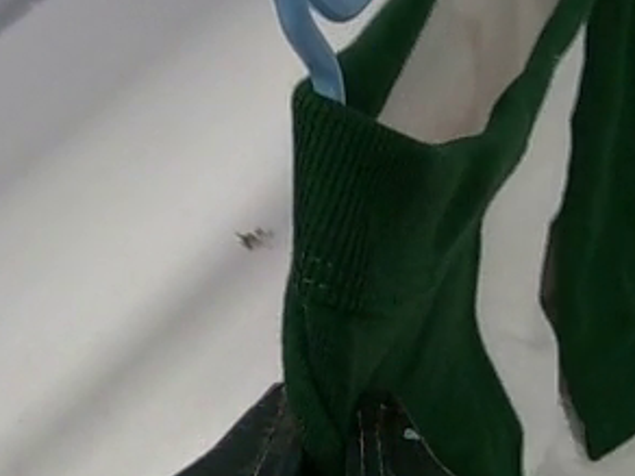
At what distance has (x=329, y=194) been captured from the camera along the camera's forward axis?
0.390 ft

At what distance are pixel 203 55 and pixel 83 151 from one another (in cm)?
10.3

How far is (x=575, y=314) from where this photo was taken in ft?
1.274

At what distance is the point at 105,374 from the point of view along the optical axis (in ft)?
1.611

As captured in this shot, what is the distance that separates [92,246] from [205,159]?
3.50 inches

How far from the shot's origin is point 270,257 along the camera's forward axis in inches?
20.11

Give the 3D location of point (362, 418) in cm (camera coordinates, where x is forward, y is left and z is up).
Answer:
(12.0, -0.6, -2.6)

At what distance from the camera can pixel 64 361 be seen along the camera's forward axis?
0.499 metres

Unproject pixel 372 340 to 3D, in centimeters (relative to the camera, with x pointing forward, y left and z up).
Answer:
(12.3, -0.8, -1.5)

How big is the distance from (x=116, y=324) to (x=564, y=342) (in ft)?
0.848

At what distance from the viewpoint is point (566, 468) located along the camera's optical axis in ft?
1.358

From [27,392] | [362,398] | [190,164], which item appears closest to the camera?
[362,398]

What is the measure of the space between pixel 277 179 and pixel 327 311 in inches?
16.51

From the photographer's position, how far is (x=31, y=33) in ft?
2.044

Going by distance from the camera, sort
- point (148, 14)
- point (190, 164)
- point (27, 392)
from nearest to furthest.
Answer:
point (27, 392) < point (190, 164) < point (148, 14)

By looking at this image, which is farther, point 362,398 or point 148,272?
point 148,272

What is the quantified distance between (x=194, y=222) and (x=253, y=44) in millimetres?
138

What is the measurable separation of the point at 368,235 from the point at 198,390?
0.375 meters

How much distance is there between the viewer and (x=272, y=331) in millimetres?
488

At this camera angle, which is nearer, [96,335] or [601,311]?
[601,311]

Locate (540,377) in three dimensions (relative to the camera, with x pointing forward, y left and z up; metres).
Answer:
(0.406, -0.109, -0.068)

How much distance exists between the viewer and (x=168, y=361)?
1.603ft

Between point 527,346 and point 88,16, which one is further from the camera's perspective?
point 88,16
